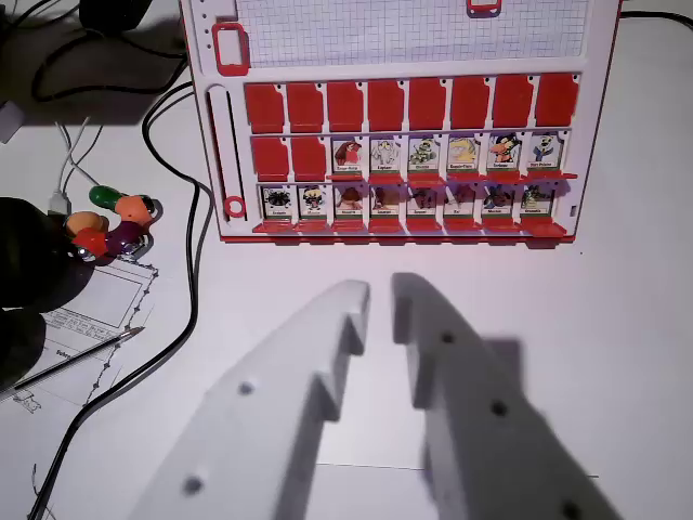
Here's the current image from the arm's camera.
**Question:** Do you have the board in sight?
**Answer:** yes

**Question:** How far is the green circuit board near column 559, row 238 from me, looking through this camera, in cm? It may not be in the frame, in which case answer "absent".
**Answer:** absent

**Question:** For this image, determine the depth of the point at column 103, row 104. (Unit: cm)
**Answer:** The depth is 41.7 centimeters.

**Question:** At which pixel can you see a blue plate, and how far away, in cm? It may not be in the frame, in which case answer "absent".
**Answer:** absent

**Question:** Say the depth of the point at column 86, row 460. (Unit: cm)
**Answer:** Roughly 27.9 centimeters from the viewpoint.

